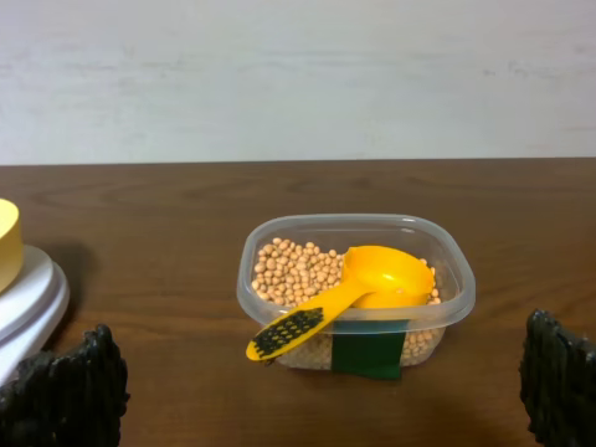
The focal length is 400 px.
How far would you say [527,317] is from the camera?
0.331 metres

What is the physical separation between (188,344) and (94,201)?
28.7 centimetres

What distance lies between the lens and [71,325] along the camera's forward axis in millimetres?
334

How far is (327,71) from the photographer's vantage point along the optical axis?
0.553 meters

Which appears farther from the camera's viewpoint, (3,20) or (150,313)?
(3,20)

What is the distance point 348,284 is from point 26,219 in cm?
41.8

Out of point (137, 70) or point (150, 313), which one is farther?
point (137, 70)

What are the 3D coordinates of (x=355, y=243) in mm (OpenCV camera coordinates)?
(48, 17, 333)

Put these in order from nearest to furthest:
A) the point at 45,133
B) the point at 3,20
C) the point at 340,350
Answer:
the point at 340,350 → the point at 3,20 → the point at 45,133

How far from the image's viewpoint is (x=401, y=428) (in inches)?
9.92

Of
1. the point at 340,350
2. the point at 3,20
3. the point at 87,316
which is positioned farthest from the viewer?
the point at 3,20

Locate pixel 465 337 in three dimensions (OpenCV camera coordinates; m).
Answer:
(0.133, 0.090, 0.314)

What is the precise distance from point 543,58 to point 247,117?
1.403 ft

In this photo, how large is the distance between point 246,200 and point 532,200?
0.366 m

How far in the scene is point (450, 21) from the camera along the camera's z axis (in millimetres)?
525

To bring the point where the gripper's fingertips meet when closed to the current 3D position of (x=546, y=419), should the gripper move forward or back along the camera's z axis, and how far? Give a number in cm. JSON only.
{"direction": "back", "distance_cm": 1.7}

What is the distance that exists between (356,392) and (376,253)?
0.322ft

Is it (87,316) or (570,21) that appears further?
(570,21)

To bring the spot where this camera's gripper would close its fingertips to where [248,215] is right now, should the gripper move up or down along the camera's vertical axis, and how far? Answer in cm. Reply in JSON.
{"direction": "up", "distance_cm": 4.4}

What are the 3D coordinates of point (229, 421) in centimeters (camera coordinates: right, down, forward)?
(-4.4, 12.7, 26.0)

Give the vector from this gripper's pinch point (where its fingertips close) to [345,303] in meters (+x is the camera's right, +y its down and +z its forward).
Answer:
(0.025, 0.013, 0.142)

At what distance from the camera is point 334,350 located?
0.266 meters

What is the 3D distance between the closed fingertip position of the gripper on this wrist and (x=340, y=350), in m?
0.180

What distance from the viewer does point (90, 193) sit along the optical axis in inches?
21.11

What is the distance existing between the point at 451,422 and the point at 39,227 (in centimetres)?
46.0

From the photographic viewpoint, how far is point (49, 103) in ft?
1.857

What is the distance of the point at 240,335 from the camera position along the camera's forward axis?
0.321 meters
